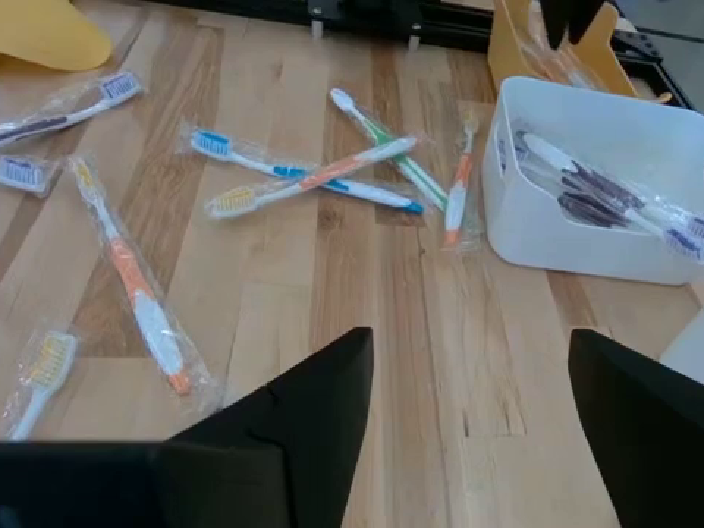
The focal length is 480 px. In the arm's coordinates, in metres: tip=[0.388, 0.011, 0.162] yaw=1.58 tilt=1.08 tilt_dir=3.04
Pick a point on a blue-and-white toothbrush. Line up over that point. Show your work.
Blue-and-white toothbrush: pixel (213, 144)
Where the gripper would land: (376, 522)
Error right in the image ≈ -0.150 m
Error up in the image ≈ 0.258 m
Image right, in the arm's axes = (cos(yaw), sin(yaw)) = (cos(1.58), sin(1.58)) = (-0.009, 1.000)
Image up, in the arm's axes = (-sin(yaw), cos(yaw)) = (-1.000, -0.009)
Move = error right * image right + error up * image up = -0.150 * (-0.009, 1.000) + 0.258 * (-1.000, -0.009) = (-0.257, -0.152) m
Target = tip + move = (0.388, 0.011) + (-0.257, -0.152) = (0.131, -0.141) m
Length of the move = sqrt((-0.257)^2 + (-0.152)^2) = 0.299 m
Lined up before the move (within 0.02 m)? 0.299 >= 0.02, so no
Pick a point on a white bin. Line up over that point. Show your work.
White bin: pixel (653, 141)
Where the gripper would land: (376, 522)
Error right in the image ≈ 0.221 m
Error up in the image ≈ 0.304 m
Image right, in the arm's axes = (cos(yaw), sin(yaw)) = (cos(1.58), sin(1.58)) = (-0.009, 1.000)
Image up, in the arm's axes = (-sin(yaw), cos(yaw)) = (-1.000, -0.009)
Move = error right * image right + error up * image up = 0.221 * (-0.009, 1.000) + 0.304 * (-1.000, -0.009) = (-0.306, 0.218) m
Target = tip + move = (0.388, 0.011) + (-0.306, 0.218) = (0.082, 0.229) m
Length of the move = sqrt((-0.306)^2 + 0.218^2) = 0.376 m
Lined up before the move (within 0.02 m)? 0.376 >= 0.02, so no
